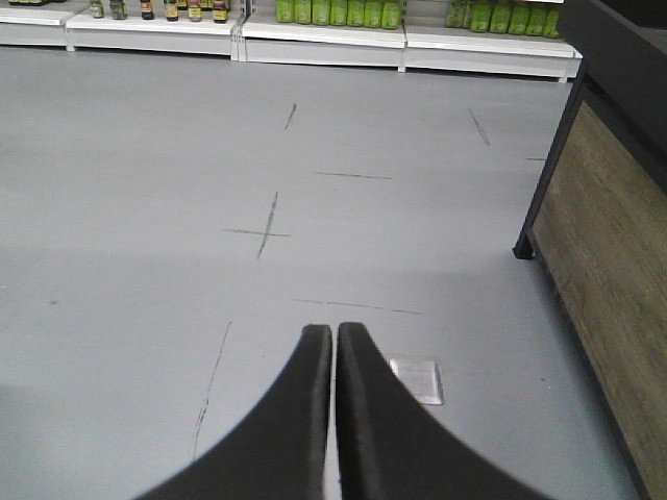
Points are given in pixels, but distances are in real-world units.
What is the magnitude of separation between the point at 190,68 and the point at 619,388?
8.323ft

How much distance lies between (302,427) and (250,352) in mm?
1246

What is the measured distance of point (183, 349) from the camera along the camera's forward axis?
50.23 inches

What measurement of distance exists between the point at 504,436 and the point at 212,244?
98.1 centimetres

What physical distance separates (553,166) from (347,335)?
4.771 feet

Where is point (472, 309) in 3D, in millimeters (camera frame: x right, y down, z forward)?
(397, 212, 1432)

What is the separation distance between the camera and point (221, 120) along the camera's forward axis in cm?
233.0

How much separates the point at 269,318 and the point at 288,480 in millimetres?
1334

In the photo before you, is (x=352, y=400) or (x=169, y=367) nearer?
(x=352, y=400)

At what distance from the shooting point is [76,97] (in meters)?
2.446

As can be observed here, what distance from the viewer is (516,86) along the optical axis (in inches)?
111.68

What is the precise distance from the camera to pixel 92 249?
5.120ft

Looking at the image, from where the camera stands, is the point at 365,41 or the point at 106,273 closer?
the point at 106,273

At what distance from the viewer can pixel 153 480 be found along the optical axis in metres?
1.017

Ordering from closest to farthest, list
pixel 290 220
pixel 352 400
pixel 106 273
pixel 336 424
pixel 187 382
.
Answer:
pixel 352 400
pixel 336 424
pixel 187 382
pixel 106 273
pixel 290 220

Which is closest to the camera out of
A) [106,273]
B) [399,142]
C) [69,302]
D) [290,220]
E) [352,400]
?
[352,400]

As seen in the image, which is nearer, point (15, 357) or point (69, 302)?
point (15, 357)

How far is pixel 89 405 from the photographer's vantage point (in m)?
1.140

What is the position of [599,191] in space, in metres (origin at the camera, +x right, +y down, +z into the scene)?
(0.607, -0.096, 1.163)

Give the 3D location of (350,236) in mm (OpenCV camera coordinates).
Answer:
(69, 11, 1675)

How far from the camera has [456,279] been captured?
152.8 centimetres

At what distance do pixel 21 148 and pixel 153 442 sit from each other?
4.865 feet

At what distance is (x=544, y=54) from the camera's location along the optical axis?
9.367 feet
